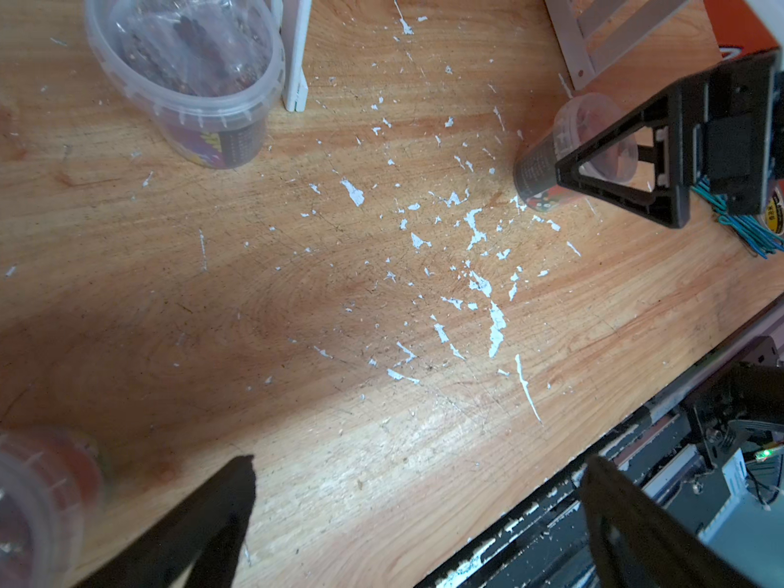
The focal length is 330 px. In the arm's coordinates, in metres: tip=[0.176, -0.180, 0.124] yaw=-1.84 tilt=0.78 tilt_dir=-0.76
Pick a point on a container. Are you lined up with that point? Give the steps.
Container: pixel (205, 47)
Going straight down, the gripper lands at: (334, 412)
Error right in the image ≈ -0.075 m
Error up in the image ≈ 0.152 m
Image right, in the arm's axes = (cos(yaw), sin(yaw)) = (cos(-1.84), sin(-1.84)) = (-0.266, -0.964)
Image up, in the arm's axes = (-sin(yaw), cos(yaw)) = (0.964, -0.266)
Move = error right * image right + error up * image up = -0.075 * (-0.266, -0.964) + 0.152 * (0.964, -0.266) = (0.166, 0.032) m
Goal = tip + move = (0.176, -0.180) + (0.166, 0.032) = (0.342, -0.148) m
Distance to move = sqrt(0.166^2 + 0.032^2) = 0.169 m
Lined up (within 0.02 m)? 0.169 >= 0.02, so no
